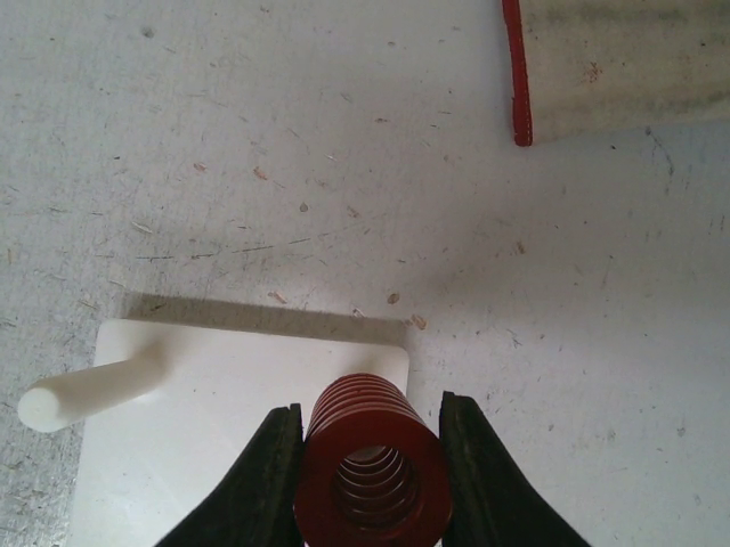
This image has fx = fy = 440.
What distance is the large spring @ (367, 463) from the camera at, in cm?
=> About 11.1 cm from the camera.
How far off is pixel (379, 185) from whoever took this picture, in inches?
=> That's 7.7 in.
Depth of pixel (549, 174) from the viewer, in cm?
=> Somewhere near 19.9 cm.
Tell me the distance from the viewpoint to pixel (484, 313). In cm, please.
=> 19.3 cm from the camera.
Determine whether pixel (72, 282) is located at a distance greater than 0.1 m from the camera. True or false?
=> true
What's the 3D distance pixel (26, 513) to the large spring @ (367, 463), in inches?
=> It comes to 6.2 in.
